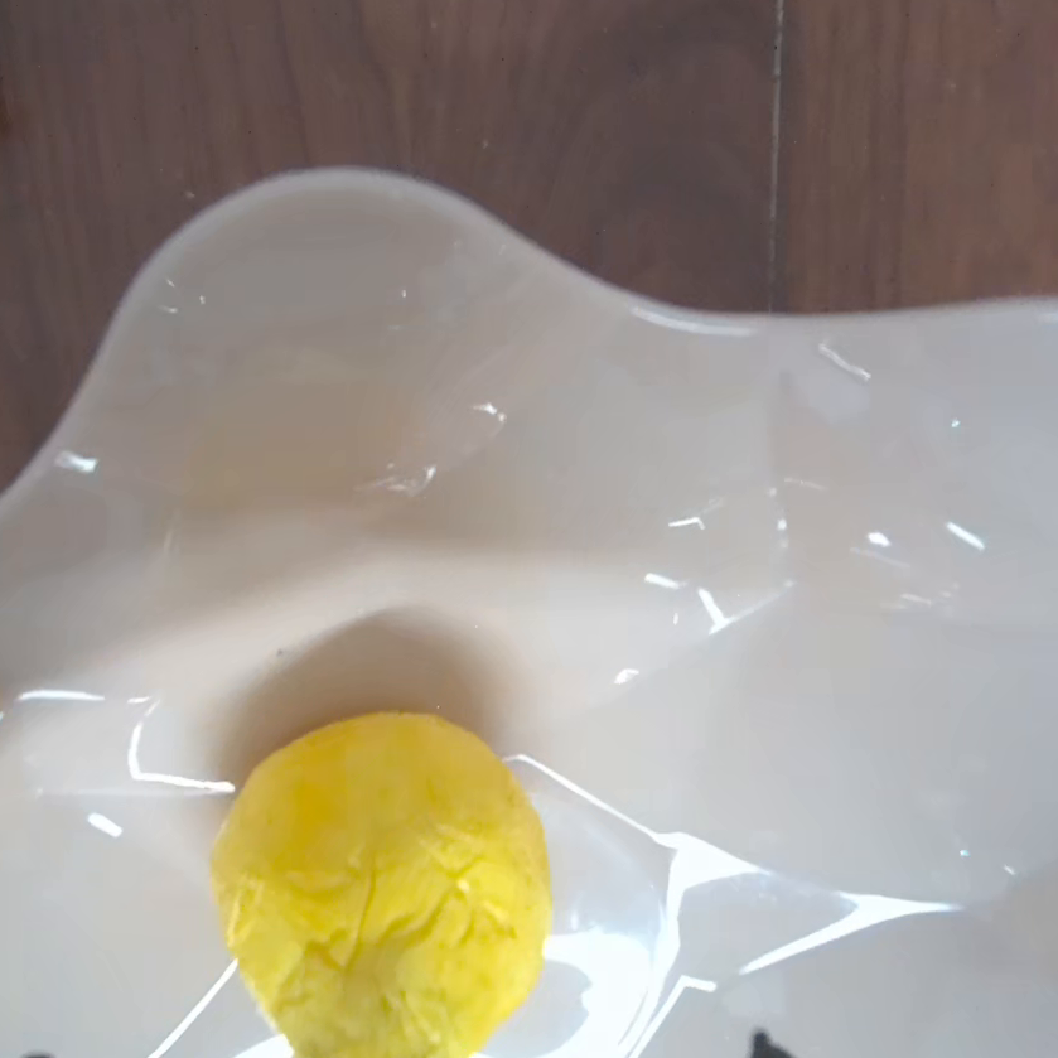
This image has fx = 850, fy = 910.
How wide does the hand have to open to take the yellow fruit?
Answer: 5.1 centimetres
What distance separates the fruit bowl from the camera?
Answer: 15.8 centimetres
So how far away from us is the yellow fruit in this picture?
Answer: 12.7 centimetres
